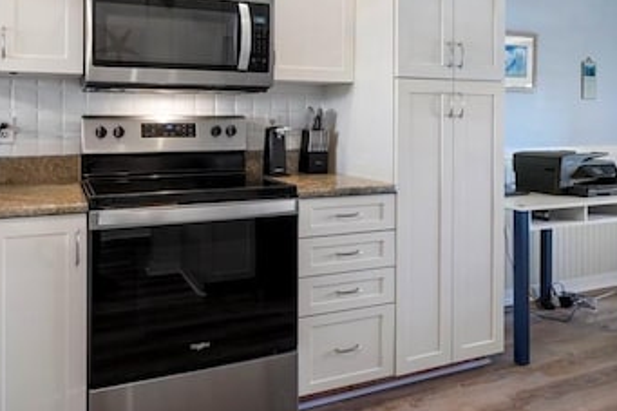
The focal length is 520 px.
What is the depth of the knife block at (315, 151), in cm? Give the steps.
Edge pixels: (313, 129), (313, 174)
Real size ~ 23.4 cm
Size in pixels = 174 - 129 = 45 px
Distance = focal length * real size / size in pixels = 520 * 23.4 / 45 = 270.4 cm
